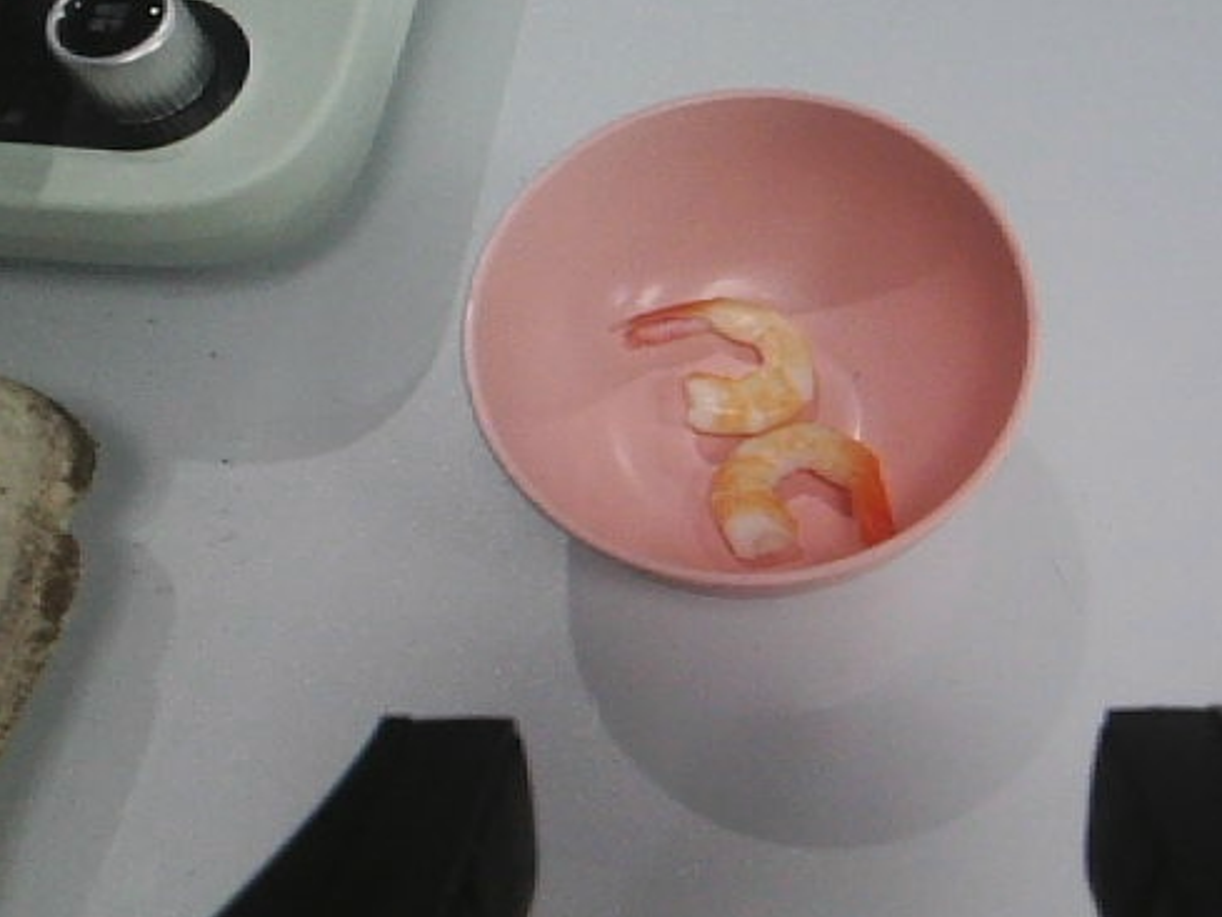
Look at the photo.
Q1. Would shoving the pink bowl near (805, 206) rightward bring it closer to the middle of the picture?
[a] no
[b] yes
A1. a

Q2. If the slice near (46, 456) started tipping sideways toward the shrimp near (755, 401), which side of the slice near (46, 456), right or left as the camera sees it, would need a brace?
[a] left
[b] right
A2. b

Q3. Trimming a strip off just one side edge, which side, left or right, would you crop to cut out the shrimp near (755, 401) but keep the slice near (46, 456)?
[a] left
[b] right
A3. b

